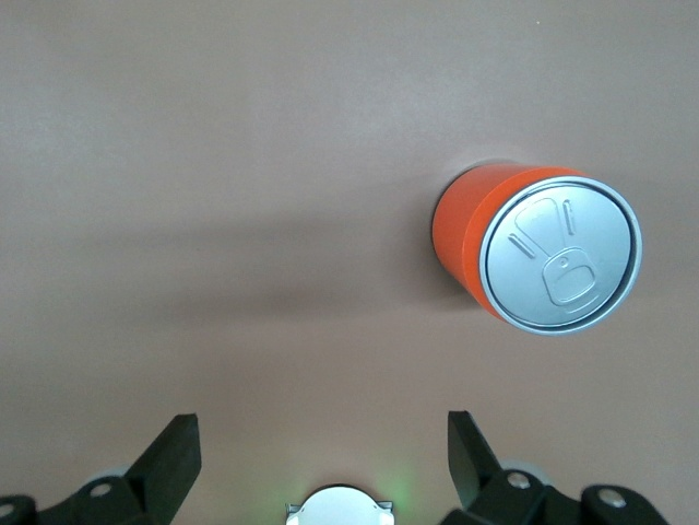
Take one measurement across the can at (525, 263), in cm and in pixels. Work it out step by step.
Physical size ≈ 16.2 cm
Endpoints: (499, 317), (572, 170)
Size in pixels = √((572 - 499)² + (317 - 170)²) = 164 px
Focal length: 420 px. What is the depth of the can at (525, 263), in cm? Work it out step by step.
Depth = focal length × physical size / size in pixels = 420 × 16.2 / 164 = 41.5 cm
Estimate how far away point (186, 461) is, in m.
0.142
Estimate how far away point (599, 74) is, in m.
0.565
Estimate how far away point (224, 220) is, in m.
0.616
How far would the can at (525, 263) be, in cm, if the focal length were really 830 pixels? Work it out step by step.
Depth = focal length × physical size / size in pixels = 830 × 16.2 / 164 = 82.0 cm
